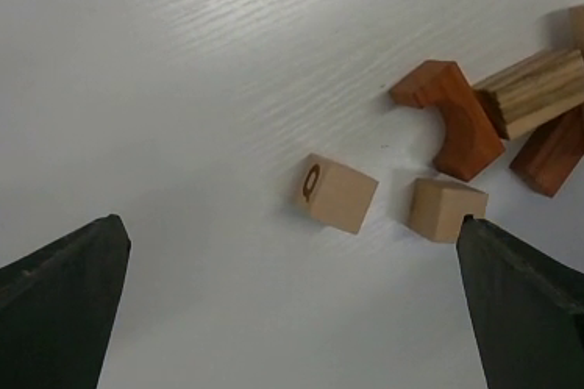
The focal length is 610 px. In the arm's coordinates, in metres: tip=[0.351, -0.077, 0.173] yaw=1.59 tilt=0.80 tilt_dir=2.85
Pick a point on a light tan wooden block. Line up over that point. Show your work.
Light tan wooden block: pixel (333, 191)
Where the gripper would land: (203, 156)
Error right in the picture ≈ 0.060 m
Error up in the picture ≈ -0.018 m
Picture right, in the arm's axes = (cos(yaw), sin(yaw)) = (cos(1.59), sin(1.59)) = (-0.019, 1.000)
Picture up, in the arm's axes = (-sin(yaw), cos(yaw)) = (-1.000, -0.019)
Move = error right × picture right + error up × picture up = 0.060 × (-0.019, 1.000) + (-0.018) × (-1.000, -0.019) = (0.017, 0.060) m
Target = tip + move = (0.351, -0.077) + (0.017, 0.060) = (0.368, -0.017) m
Distance to move = √(0.017² + 0.060²) = 0.062 m
Lined up to begin with (within 0.02 m)? 0.062 ≥ 0.02, so no
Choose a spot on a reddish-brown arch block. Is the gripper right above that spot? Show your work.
Reddish-brown arch block: pixel (438, 85)
Where the gripper would land: (203, 156)
Error right in the picture ≈ 0.117 m
Error up in the picture ≈ 0.034 m
Picture right, in the arm's axes = (cos(yaw), sin(yaw)) = (cos(1.59), sin(1.59)) = (-0.019, 1.000)
Picture up, in the arm's axes = (-sin(yaw), cos(yaw)) = (-1.000, -0.019)
Move = error right × picture right + error up × picture up = 0.117 × (-0.019, 1.000) + 0.034 × (-1.000, -0.019) = (-0.036, 0.116) m
Target = tip + move = (0.351, -0.077) + (-0.036, 0.116) = (0.315, 0.039) m
Distance to move = √((-0.036)² + 0.116²) = 0.121 m
Lined up (within 0.02 m)? 0.121 ≥ 0.02, so no
